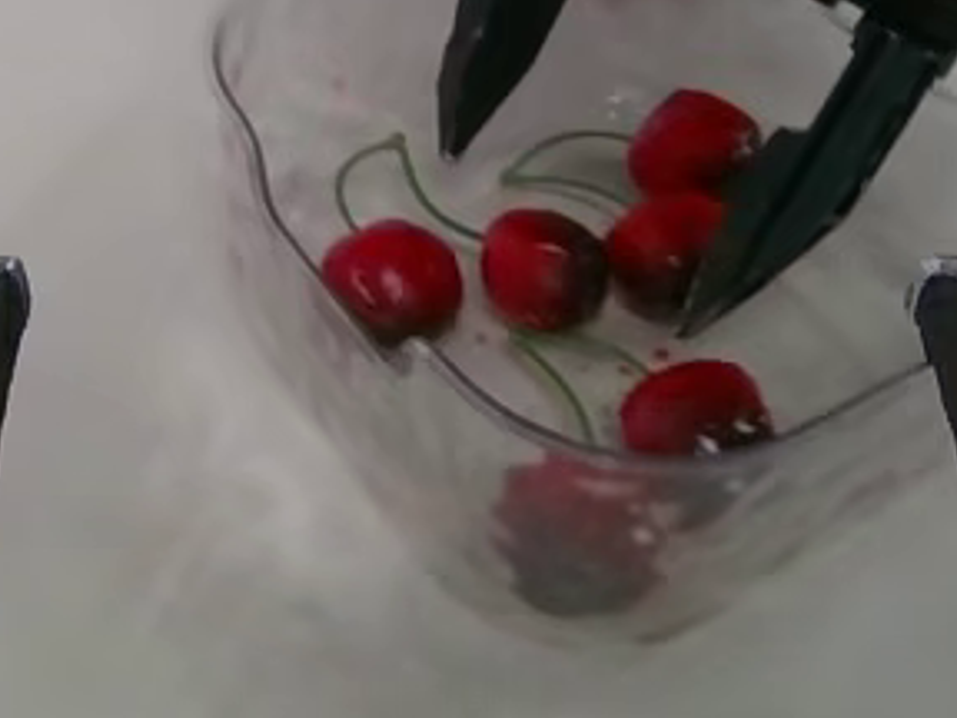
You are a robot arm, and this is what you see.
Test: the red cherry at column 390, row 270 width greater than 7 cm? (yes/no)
No.

